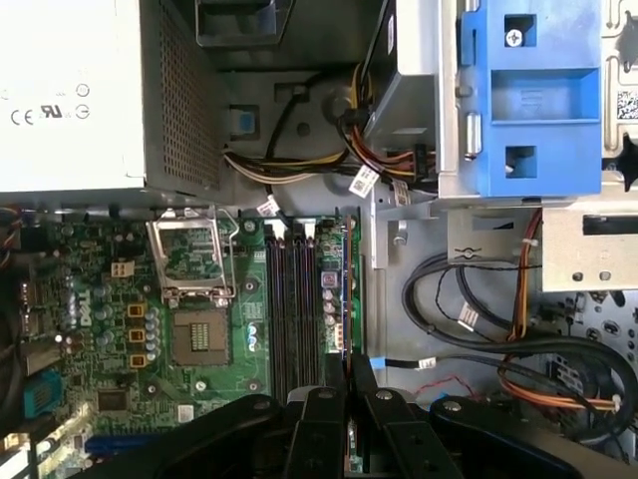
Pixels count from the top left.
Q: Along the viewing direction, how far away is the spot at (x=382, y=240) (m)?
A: The camera is 0.290 m from the spot at (x=382, y=240).
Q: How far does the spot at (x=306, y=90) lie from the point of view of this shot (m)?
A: About 0.288 m.
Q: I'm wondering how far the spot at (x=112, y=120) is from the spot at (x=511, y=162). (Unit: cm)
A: About 14.3 cm.
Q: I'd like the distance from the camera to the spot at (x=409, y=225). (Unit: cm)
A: It's about 29.9 cm away.
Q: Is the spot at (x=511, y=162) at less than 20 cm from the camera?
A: Yes.
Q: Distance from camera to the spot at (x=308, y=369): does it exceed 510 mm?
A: No.
